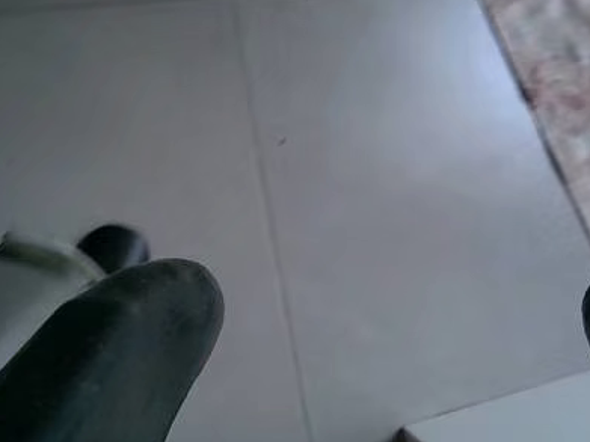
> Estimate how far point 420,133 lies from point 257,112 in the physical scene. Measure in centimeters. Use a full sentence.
Point 257,112 and point 420,133 sit about 19.0 cm from each other.
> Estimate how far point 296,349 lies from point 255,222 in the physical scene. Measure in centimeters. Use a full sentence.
Point 255,222 and point 296,349 sit about 14.6 cm from each other.
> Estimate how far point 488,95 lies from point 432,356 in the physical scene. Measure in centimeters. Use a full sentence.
Point 432,356 and point 488,95 sit about 31.9 cm from each other.
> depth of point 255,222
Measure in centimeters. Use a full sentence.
Point 255,222 sits 66.4 cm from the camera.
